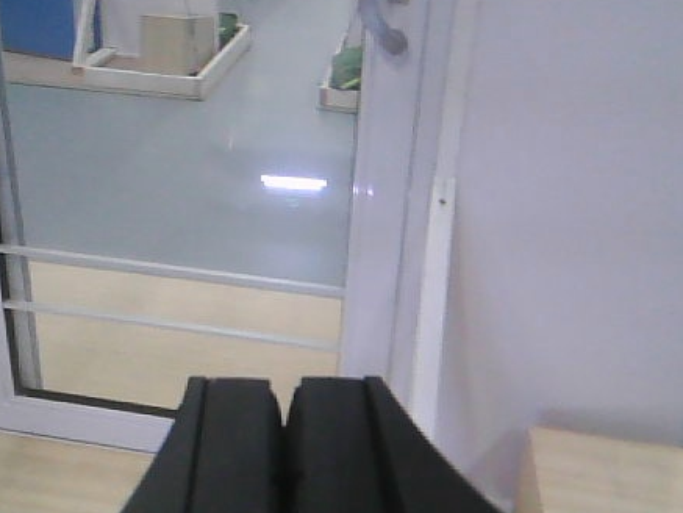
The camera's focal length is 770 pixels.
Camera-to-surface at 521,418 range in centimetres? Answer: 124.7
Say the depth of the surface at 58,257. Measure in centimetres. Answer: 123.5
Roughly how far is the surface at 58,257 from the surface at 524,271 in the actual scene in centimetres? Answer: 72.9
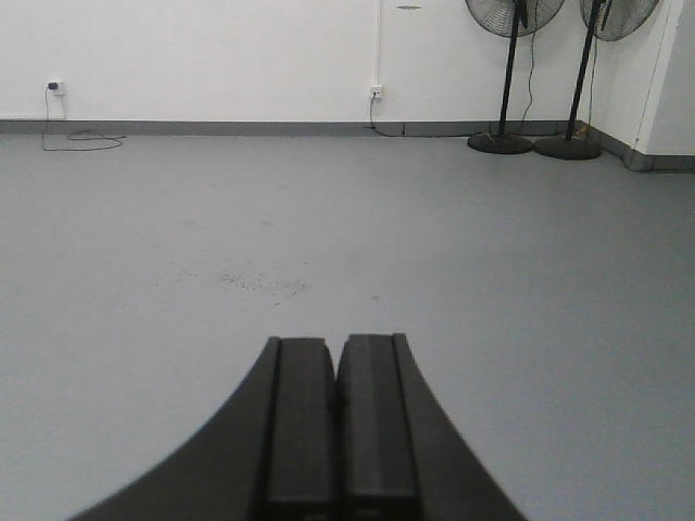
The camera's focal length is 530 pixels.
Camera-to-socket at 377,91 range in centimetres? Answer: 349.8
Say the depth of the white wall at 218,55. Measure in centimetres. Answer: 341.7
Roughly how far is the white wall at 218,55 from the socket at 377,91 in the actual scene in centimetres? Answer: 103.8
